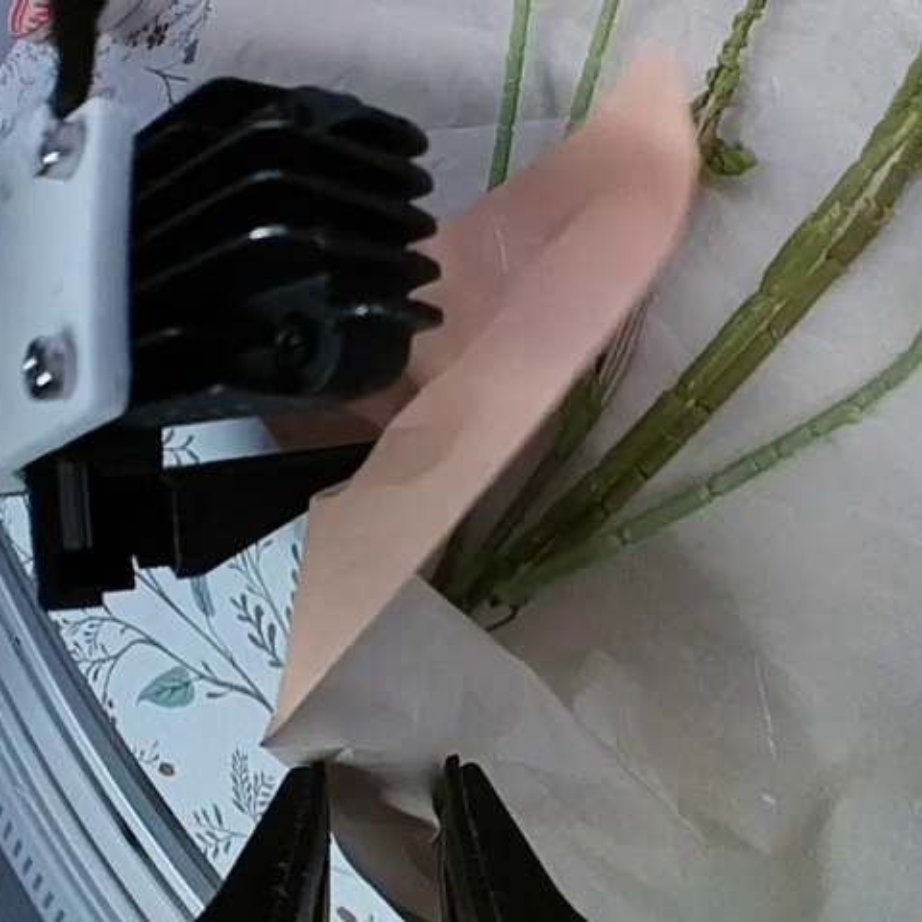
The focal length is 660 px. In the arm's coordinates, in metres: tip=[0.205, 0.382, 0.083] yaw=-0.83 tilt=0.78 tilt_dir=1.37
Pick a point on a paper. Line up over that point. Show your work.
Paper: pixel (727, 728)
Spot straight below the gripper: (532, 699)
Offset right in the picture: about 0.051 m
Offset up in the picture: about -0.008 m
Picture right, in the arm's axes = (cos(yaw), sin(yaw)) = (cos(-0.83), sin(-0.83)) = (0.675, -0.738)
Picture up, in the arm's axes = (-sin(yaw), cos(yaw)) = (0.738, 0.675)
Move = offset right * picture right + offset up * picture up = 0.051 * (0.675, -0.738) + (-0.008) * (0.738, 0.675) = (0.029, -0.043) m
Target = tip + move = (0.205, 0.382) + (0.029, -0.043) = (0.234, 0.339) m
Distance to move = sqrt(0.029^2 + (-0.043)^2) = 0.052 m
Already lined up (within 0.02 m)? 0.052 >= 0.02, so no
